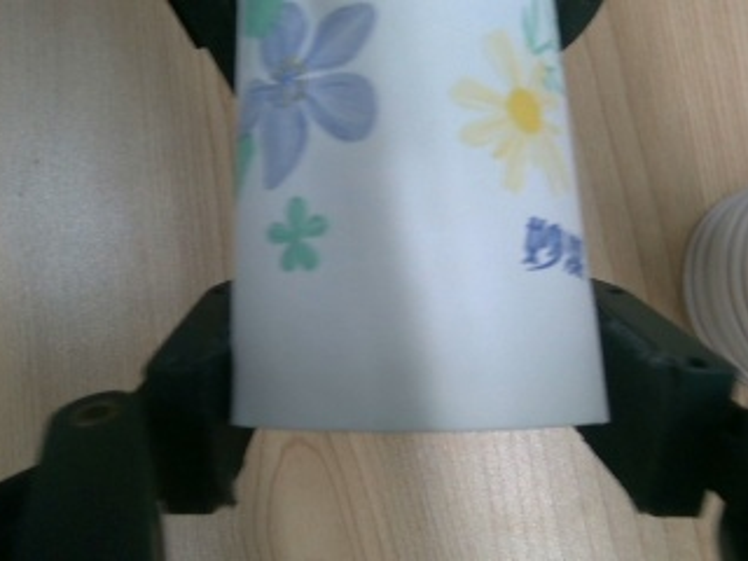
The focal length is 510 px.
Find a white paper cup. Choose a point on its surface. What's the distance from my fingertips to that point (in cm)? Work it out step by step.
Where the fingertips would meet: at (406, 309), depth: about 11.2 cm
White paper cup: at (417, 321), depth: about 6.1 cm
Forward = object depth - fingertip depth = 6.1 - 11.2 = -5.1 cm
Right of the fingertips: about -0.3 cm
Down from the fingertips: about -0.2 cm
Total distance = sqrt(forward^2 + right^2 + down^2) = sqrt((-5.1)^2 + (-0.3)^2 + (-0.2)^2) = 5.1 cm
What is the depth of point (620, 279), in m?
0.169
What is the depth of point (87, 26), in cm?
17.1
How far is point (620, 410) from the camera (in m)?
0.075
